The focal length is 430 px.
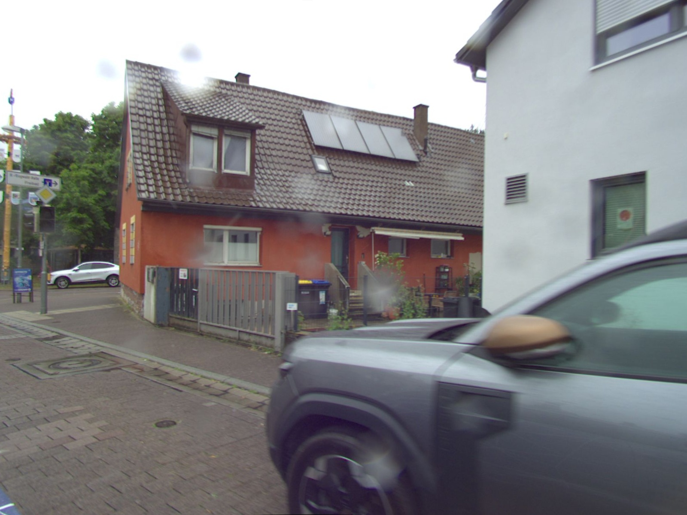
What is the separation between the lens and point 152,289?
32.7 ft

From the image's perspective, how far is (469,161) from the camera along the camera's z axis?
20.0 m

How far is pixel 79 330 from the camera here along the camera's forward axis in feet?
30.7

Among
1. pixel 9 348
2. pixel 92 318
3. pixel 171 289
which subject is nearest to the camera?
pixel 9 348

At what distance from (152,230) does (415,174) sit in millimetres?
10577

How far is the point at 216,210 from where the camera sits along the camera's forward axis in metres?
10.9

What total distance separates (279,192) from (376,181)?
4505 mm

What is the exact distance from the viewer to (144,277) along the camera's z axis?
34.7 feet

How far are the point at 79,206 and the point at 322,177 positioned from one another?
72.0 ft

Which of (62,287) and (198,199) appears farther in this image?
(62,287)

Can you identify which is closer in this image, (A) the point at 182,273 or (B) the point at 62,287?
(A) the point at 182,273

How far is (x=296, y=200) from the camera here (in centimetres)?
1268

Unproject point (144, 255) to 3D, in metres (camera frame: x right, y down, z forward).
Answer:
(-5.10, -0.04, 10.58)

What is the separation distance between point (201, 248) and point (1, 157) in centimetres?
2573

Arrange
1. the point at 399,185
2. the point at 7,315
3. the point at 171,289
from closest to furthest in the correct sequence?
the point at 171,289 → the point at 7,315 → the point at 399,185

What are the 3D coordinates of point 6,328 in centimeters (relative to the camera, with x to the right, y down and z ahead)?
(-860, 175, 1031)

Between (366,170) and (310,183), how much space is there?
287 centimetres

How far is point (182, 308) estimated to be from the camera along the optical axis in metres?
9.30

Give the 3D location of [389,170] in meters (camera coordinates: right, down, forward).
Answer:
(1.76, -3.29, 16.78)

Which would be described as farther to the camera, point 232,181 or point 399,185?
point 399,185

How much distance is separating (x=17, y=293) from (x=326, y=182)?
68.3ft

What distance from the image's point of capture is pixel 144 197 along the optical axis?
1013cm

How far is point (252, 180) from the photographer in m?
12.2
